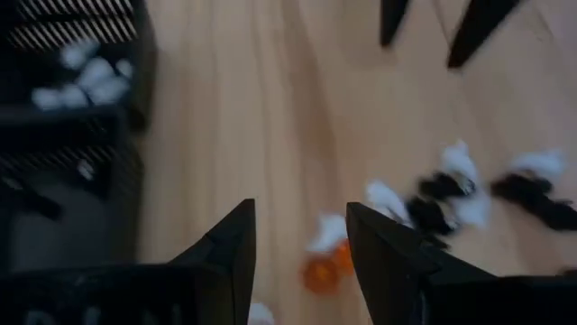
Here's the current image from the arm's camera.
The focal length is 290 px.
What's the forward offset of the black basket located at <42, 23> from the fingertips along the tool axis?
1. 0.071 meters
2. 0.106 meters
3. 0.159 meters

3. 0.159 meters

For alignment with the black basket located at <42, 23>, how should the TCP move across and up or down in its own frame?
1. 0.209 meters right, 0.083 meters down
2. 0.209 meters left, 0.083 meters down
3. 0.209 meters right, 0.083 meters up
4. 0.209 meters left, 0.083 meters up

4. 0.209 meters left, 0.083 meters up

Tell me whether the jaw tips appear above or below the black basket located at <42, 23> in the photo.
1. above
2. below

2. below

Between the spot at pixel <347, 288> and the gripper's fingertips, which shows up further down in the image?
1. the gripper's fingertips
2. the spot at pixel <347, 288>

2. the spot at pixel <347, 288>

